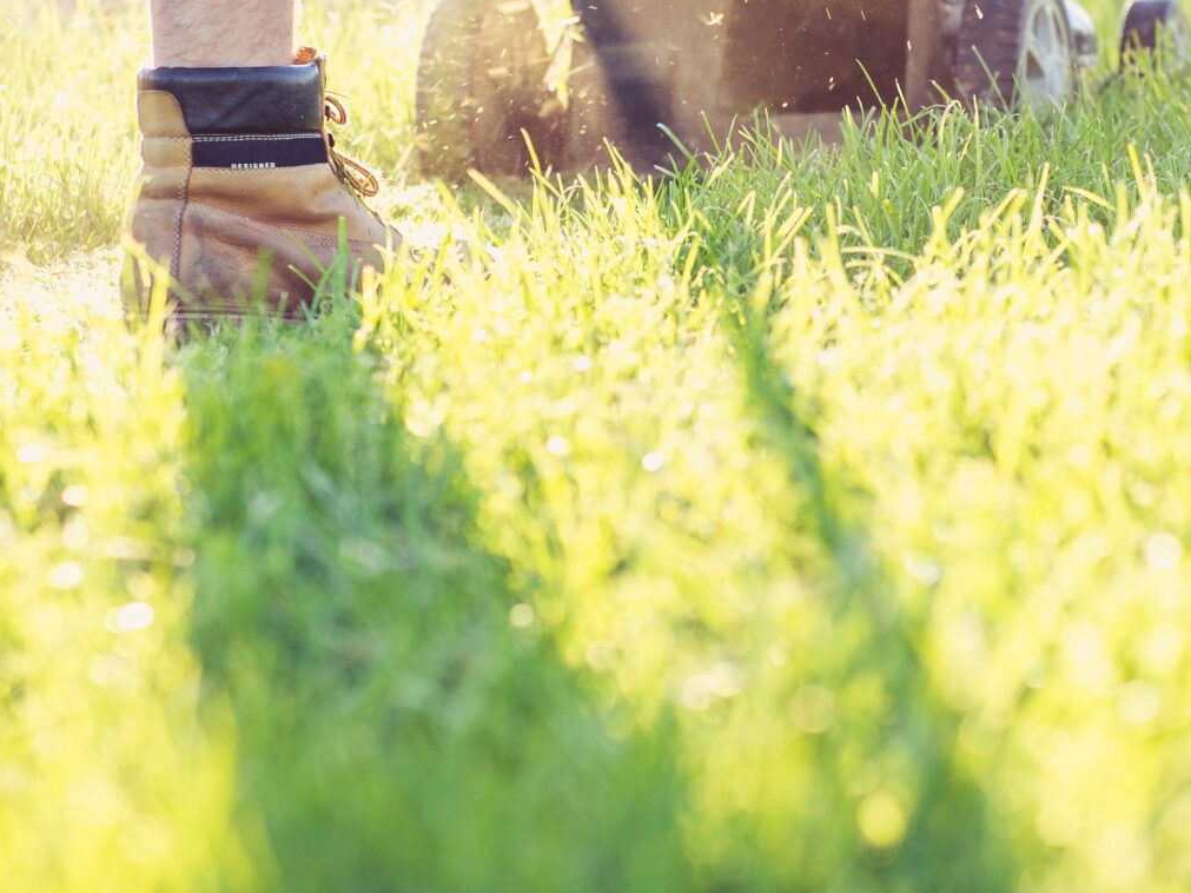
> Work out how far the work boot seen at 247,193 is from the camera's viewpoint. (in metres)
1.866 metres
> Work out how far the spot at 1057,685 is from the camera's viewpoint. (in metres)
1.321 metres
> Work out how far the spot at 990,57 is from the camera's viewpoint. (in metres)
2.523 metres
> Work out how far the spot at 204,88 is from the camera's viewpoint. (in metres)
1.847 metres
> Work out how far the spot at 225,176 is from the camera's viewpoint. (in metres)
1.859 metres
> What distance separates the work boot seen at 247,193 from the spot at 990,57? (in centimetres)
83.5 centimetres
